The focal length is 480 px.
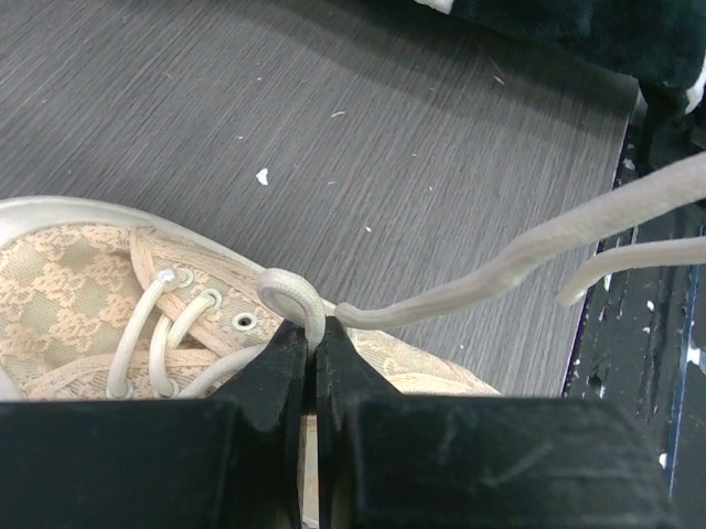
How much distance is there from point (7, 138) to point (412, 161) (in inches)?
8.45

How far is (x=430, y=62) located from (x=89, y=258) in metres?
0.251

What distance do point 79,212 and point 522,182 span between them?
24.7cm

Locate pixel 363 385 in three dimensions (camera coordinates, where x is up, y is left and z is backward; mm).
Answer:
(-22, -2, -89)

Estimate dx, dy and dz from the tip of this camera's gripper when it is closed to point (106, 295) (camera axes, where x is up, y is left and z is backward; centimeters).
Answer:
(0.7, 8.0, -2.6)

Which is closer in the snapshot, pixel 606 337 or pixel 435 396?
pixel 435 396

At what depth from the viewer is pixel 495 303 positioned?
263 mm

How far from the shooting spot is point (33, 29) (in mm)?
249

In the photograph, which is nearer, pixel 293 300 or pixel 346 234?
pixel 293 300

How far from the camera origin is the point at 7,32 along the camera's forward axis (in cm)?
24.4

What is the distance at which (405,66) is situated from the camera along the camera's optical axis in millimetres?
315

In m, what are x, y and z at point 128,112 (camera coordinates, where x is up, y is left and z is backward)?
(0.081, 0.120, -0.246)

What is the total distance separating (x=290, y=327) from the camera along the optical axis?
0.128 m

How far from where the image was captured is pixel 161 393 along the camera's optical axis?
15.2 centimetres

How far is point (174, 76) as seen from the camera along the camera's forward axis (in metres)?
0.263

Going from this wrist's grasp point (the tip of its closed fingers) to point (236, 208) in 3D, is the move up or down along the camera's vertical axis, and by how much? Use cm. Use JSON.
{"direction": "up", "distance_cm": 4.7}

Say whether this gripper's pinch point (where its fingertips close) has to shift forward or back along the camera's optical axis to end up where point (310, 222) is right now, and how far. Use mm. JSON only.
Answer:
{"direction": "forward", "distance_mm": 102}

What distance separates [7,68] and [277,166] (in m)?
0.151

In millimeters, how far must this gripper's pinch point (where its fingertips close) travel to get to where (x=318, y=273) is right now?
93

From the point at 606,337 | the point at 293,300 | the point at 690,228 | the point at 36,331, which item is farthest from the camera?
the point at 690,228

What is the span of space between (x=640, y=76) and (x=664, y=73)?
1.1 centimetres

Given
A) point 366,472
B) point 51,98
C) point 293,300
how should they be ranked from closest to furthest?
point 366,472, point 293,300, point 51,98

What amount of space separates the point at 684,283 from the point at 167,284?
301mm

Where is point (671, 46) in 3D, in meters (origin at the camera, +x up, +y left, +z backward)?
(0.121, -0.176, -0.277)

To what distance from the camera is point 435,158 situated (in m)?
0.291

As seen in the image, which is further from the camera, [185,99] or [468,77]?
[468,77]

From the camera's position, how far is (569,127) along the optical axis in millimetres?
334
